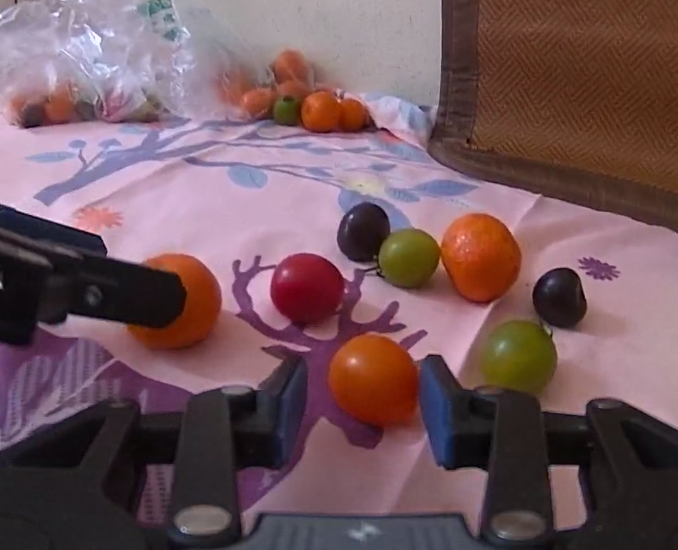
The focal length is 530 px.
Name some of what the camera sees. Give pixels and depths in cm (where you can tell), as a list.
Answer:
- mid-size mandarin [479, 256]: 22.5 cm
- small orange-red tomato [373, 378]: 16.5 cm
- clear plastic bag [86, 48]
- red tomato [305, 288]: 21.3 cm

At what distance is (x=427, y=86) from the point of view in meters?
0.49

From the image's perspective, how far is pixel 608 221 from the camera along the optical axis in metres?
0.33

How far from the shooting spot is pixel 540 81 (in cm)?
42.4

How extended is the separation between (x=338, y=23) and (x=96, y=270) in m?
0.46

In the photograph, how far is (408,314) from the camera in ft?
0.75

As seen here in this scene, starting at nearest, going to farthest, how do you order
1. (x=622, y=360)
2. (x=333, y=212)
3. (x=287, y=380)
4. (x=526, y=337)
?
1. (x=287, y=380)
2. (x=526, y=337)
3. (x=622, y=360)
4. (x=333, y=212)

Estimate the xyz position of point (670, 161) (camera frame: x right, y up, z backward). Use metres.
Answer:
(0.283, 0.093, -0.386)

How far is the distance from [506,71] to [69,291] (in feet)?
1.40

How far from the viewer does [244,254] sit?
268 millimetres

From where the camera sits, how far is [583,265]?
0.28 meters

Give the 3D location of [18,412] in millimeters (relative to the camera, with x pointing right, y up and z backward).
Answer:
(-116, -51, -164)

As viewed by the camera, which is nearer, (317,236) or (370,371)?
(370,371)

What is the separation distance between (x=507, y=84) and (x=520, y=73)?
0.056ft

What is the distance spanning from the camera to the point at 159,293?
0.15 m

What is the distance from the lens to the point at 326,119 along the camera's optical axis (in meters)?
0.47

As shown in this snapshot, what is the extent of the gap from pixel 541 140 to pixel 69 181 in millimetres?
388

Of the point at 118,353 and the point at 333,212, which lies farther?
the point at 333,212
